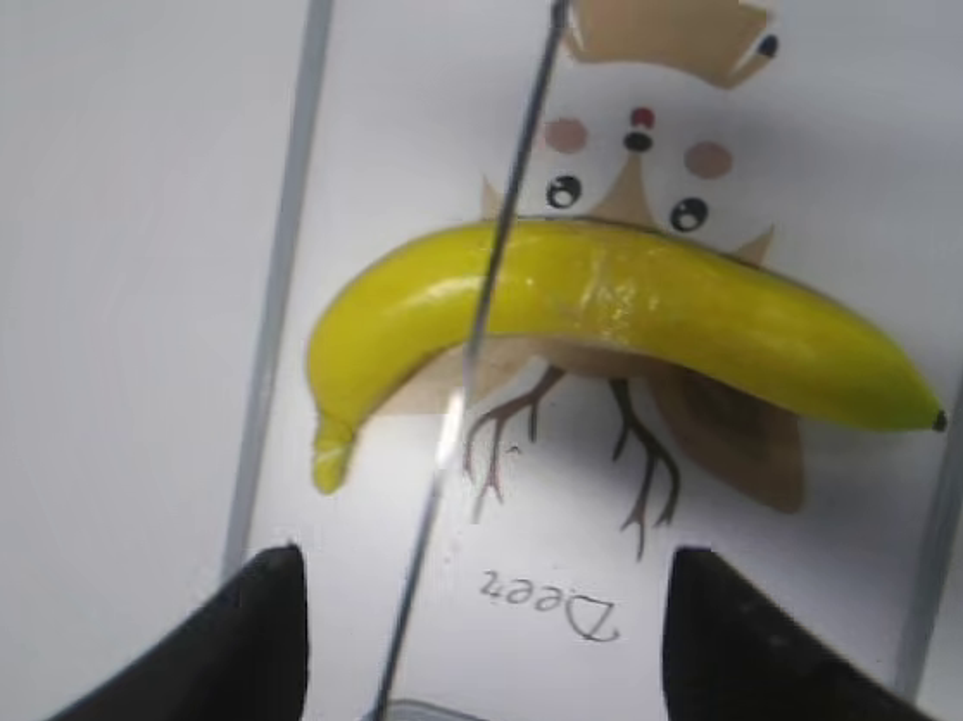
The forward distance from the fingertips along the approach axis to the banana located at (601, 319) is 13 centimetres.
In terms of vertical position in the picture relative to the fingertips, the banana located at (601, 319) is further up.
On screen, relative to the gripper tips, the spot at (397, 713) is lower.
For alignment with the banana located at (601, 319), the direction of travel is right.
